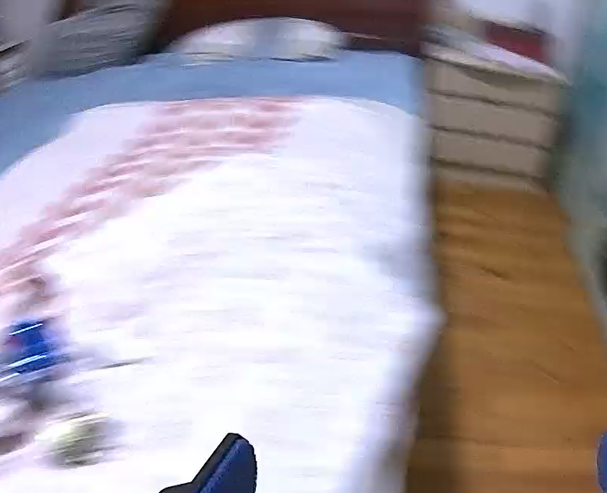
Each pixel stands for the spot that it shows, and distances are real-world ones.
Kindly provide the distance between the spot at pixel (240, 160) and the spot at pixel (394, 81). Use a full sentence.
A string stretched from the spot at pixel (240, 160) to the spot at pixel (394, 81) would measure 76.3 centimetres.
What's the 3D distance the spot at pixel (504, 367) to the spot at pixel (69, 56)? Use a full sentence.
The vector from the spot at pixel (504, 367) to the spot at pixel (69, 56) has a length of 205.7 centimetres.
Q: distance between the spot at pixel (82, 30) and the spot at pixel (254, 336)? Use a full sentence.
The distance separating the spot at pixel (82, 30) and the spot at pixel (254, 336) is roughly 195.3 centimetres.
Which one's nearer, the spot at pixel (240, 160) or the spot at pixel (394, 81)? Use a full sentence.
Of the spot at pixel (240, 160) and the spot at pixel (394, 81), the camera is closer to the spot at pixel (240, 160).
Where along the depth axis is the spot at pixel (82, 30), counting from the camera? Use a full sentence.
The z-distance from the camera to the spot at pixel (82, 30) is 175.4 centimetres.
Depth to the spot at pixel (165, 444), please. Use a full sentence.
The camera depth at the spot at pixel (165, 444) is 30.5 centimetres.
